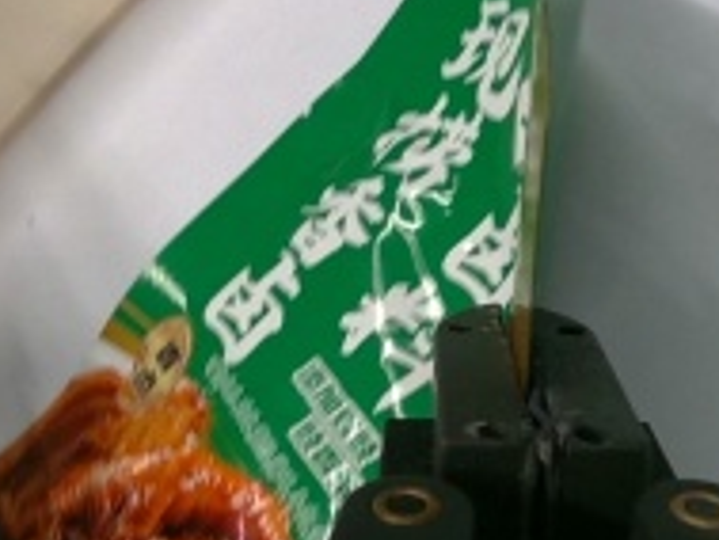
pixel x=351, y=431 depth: 16 centimeters
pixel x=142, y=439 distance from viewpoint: 19 centimeters
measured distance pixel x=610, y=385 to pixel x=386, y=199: 10 centimeters
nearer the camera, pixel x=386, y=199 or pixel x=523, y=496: Pixel x=523, y=496
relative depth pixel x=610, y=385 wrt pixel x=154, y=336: -12 centimeters
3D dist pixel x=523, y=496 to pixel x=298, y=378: 10 centimeters
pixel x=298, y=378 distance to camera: 17 centimeters
